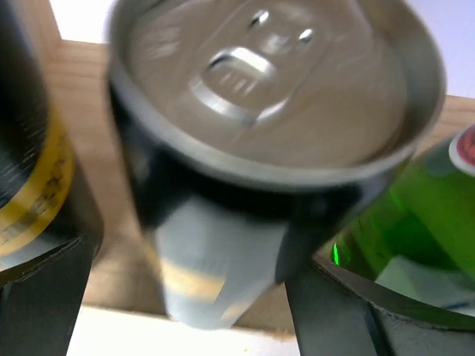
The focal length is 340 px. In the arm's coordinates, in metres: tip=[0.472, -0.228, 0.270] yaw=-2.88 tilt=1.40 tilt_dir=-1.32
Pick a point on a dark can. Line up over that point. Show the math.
Dark can: pixel (9, 196)
Going straight down, the gripper lands at: (170, 335)
Error right in the picture ≈ -0.055 m
Error up in the picture ≈ -0.008 m (measured in the arm's xy plane; from this camera angle, the point appears above the landing spot)
Picture right, in the arm's axes = (cos(yaw), sin(yaw)) = (cos(-2.88), sin(-2.88)) = (-0.966, -0.259)
Picture up, in the arm's axes = (-sin(yaw), cos(yaw)) = (0.259, -0.966)
Move = error right × picture right + error up × picture up = -0.055 × (-0.966, -0.259) + (-0.008) × (0.259, -0.966) = (0.051, 0.022) m
New position = tip + move = (0.472, -0.228) + (0.051, 0.022) = (0.523, -0.206) m
Distance to move = √(0.051² + 0.022²) = 0.056 m
Lined up already (within 0.02 m)? 0.056 ≥ 0.02, so no
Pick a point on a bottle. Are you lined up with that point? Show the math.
Bottle: pixel (411, 243)
Going straight down, the gripper lands at: (170, 335)
Error right in the picture ≈ 0.082 m
Error up in the picture ≈ -0.007 m (measured in the arm's xy plane; from this camera angle, the point appears above the landing spot)
Picture right, in the arm's axes = (cos(yaw), sin(yaw)) = (cos(-2.88), sin(-2.88)) = (-0.966, -0.259)
Picture up, in the arm's axes = (-sin(yaw), cos(yaw)) = (0.259, -0.966)
Move = error right × picture right + error up × picture up = 0.082 × (-0.966, -0.259) + (-0.007) × (0.259, -0.966) = (-0.081, -0.014) m
New position = tip + move = (0.472, -0.228) + (-0.081, -0.014) = (0.391, -0.242) m
Distance to move = √((-0.081)² + (-0.014)²) = 0.082 m
Lined up (within 0.02 m)? 0.082 ≥ 0.02, so no
